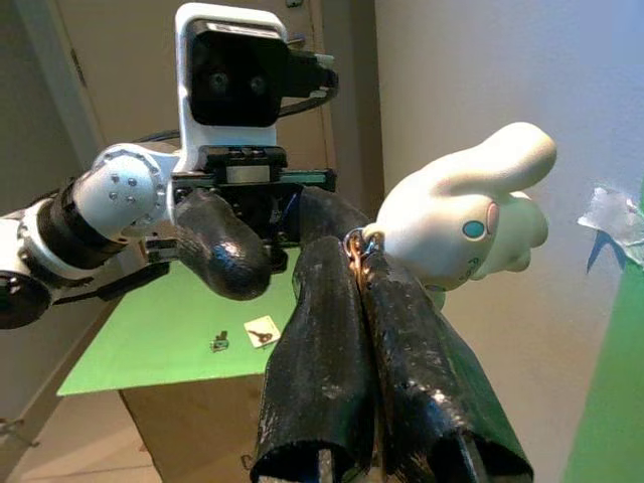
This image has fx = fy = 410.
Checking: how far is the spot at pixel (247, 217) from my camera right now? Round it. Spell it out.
Eighteen centimetres.

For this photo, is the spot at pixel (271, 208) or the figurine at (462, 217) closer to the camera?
The figurine at (462, 217).

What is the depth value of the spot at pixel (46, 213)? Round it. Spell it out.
Twenty-six centimetres.

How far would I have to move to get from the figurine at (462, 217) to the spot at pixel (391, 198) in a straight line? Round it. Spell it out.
Two centimetres.

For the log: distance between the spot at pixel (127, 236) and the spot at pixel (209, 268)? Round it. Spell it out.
Eighteen centimetres.

